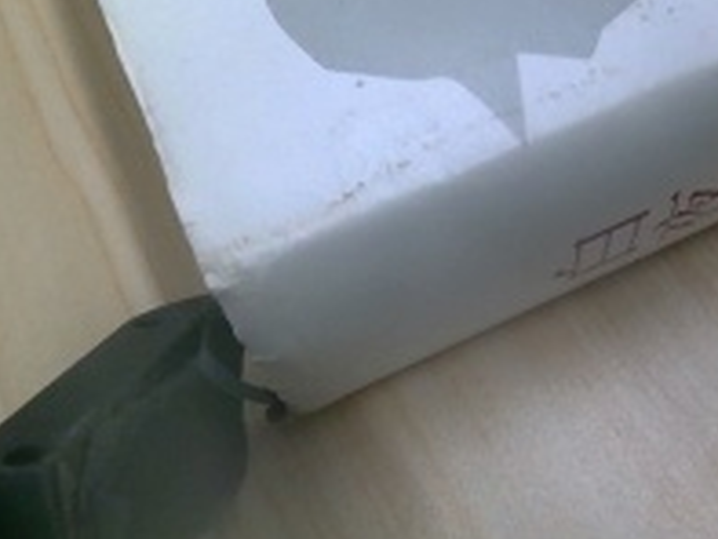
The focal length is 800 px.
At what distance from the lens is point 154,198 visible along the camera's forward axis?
0.13 meters

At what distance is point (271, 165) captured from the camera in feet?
0.26

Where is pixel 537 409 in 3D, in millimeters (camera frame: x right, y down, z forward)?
(24, 18, 101)

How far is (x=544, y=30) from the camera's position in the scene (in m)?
0.08

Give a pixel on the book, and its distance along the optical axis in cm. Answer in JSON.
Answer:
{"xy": [457, 74], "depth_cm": 8.0}

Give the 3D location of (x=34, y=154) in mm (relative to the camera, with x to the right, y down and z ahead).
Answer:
(-51, -18, 138)

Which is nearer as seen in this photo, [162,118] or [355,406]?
[162,118]

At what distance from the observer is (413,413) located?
10.4 centimetres

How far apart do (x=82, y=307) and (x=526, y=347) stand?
6.4cm

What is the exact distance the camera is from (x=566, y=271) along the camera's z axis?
9.7 centimetres

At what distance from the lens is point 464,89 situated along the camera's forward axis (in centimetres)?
7.9

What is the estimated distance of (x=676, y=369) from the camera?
10.1 cm

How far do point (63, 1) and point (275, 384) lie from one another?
106 millimetres

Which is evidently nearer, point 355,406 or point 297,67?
point 297,67

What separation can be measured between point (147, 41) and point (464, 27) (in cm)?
3.3

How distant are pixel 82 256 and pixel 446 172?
0.07 m

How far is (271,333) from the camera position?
81 millimetres

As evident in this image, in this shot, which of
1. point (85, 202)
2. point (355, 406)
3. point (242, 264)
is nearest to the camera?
point (242, 264)
